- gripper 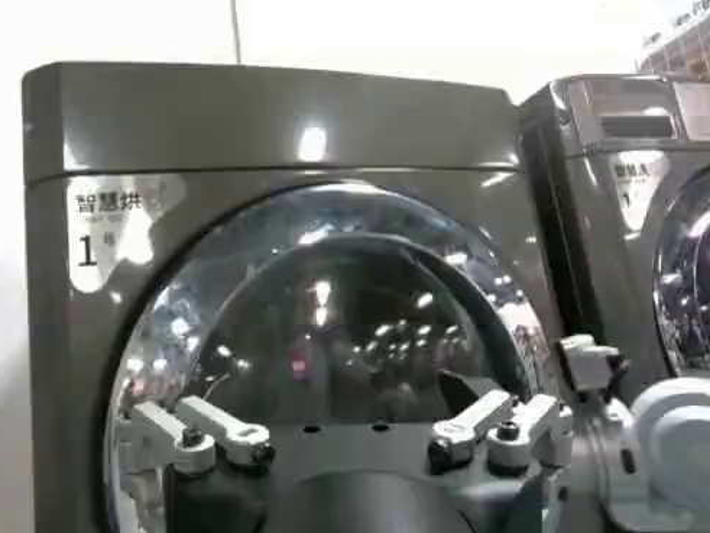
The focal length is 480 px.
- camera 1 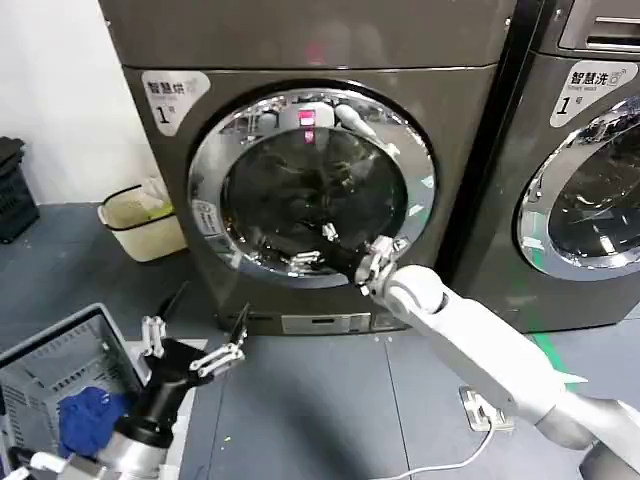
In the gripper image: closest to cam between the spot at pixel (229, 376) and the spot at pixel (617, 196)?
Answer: The spot at pixel (229, 376).
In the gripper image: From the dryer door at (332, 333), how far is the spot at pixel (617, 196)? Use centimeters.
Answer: 51.6 cm.
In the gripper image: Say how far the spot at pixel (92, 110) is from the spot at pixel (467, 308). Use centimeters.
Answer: 47.8 cm.
